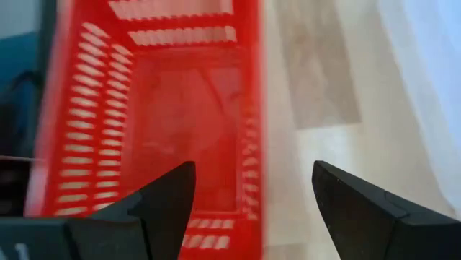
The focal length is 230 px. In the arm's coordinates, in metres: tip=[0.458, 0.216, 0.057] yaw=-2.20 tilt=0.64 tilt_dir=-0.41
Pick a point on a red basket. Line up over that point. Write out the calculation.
Red basket: pixel (153, 100)
Spot straight below the gripper: (255, 173)
Error right in the image ≈ -0.081 m
Error up in the image ≈ 0.060 m
Image right, in the arm's axes = (cos(yaw), sin(yaw)) = (cos(-2.20), sin(-2.20)) = (-0.589, -0.808)
Image up, in the arm's axes = (-sin(yaw), cos(yaw)) = (0.808, -0.589)
Move = error right * image right + error up * image up = -0.081 * (-0.589, -0.808) + 0.060 * (0.808, -0.589) = (0.096, 0.030) m
Target = tip + move = (0.458, 0.216) + (0.096, 0.030) = (0.554, 0.246) m
Distance to move = sqrt(0.096^2 + 0.030^2) = 0.101 m
Already lined up (within 0.02 m)? 0.101 >= 0.02, so no
